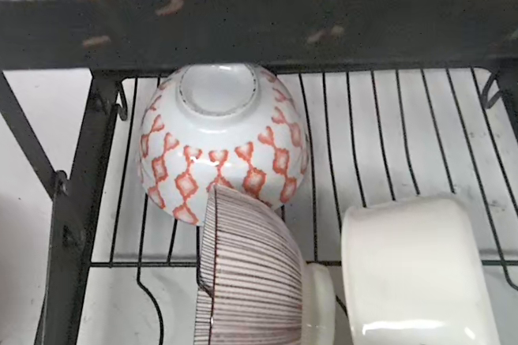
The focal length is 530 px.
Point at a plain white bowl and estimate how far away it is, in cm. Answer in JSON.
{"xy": [412, 269], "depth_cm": 21.6}
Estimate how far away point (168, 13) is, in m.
0.11
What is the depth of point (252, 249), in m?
0.22
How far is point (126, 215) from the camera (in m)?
0.37
